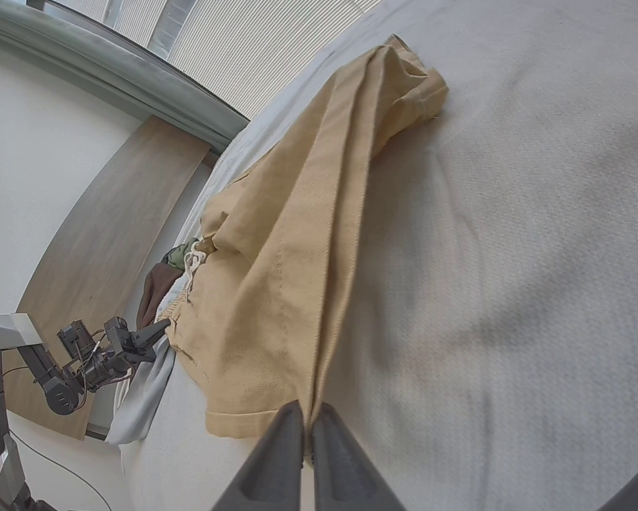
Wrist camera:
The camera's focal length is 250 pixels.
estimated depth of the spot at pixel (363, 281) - 14.5 cm
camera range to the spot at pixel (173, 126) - 118.3 cm
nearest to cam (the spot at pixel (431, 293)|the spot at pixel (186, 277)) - the spot at pixel (431, 293)
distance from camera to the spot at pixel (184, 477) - 18.2 cm
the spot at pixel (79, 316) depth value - 67.6 cm
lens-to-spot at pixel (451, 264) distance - 10.9 cm
